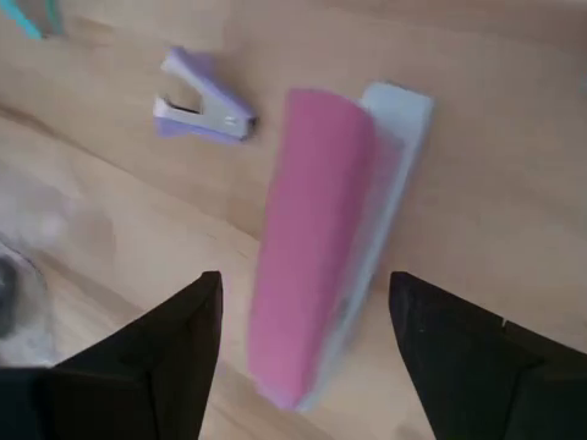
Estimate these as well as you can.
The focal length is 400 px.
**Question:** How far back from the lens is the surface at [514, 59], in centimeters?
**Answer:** ~15.1 cm

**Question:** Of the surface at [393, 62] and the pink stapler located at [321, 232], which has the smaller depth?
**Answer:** the pink stapler located at [321, 232]

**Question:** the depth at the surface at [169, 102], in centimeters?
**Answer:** ~24.1 cm

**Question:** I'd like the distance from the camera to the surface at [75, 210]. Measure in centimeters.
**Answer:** ~32.7 cm

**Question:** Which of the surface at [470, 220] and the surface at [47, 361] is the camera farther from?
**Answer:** the surface at [47, 361]

